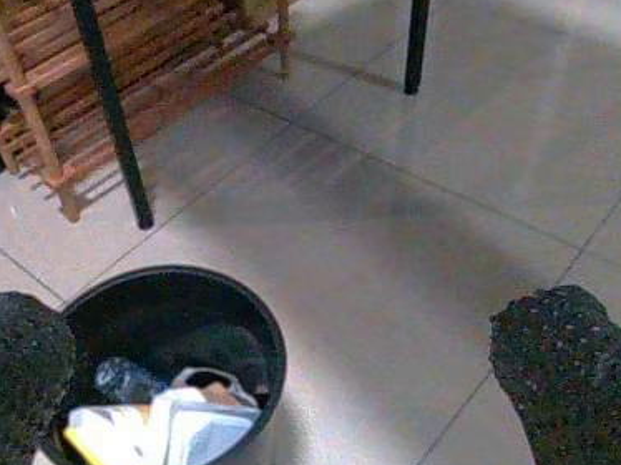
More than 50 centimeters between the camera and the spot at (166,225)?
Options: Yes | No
Yes
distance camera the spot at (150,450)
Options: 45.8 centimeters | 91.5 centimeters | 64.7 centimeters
64.7 centimeters
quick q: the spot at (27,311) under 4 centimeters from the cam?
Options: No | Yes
No
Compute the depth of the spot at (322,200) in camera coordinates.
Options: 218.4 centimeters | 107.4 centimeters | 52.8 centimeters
107.4 centimeters
